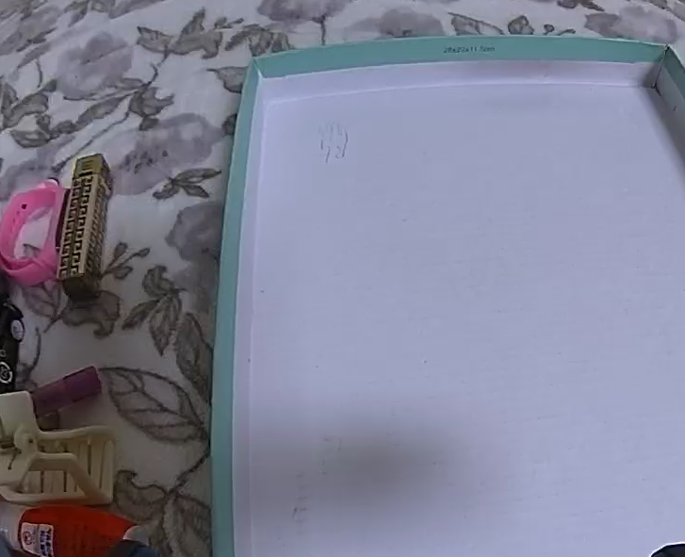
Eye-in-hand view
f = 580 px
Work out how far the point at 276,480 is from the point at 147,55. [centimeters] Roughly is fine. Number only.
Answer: 30
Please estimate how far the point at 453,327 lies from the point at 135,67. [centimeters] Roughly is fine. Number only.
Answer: 28
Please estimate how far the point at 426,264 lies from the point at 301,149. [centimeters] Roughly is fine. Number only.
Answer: 9
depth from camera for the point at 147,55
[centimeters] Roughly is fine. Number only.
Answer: 36
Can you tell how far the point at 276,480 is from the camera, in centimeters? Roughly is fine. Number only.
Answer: 20
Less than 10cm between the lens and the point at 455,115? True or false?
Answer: false
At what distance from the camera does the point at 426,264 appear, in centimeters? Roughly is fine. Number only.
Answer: 24
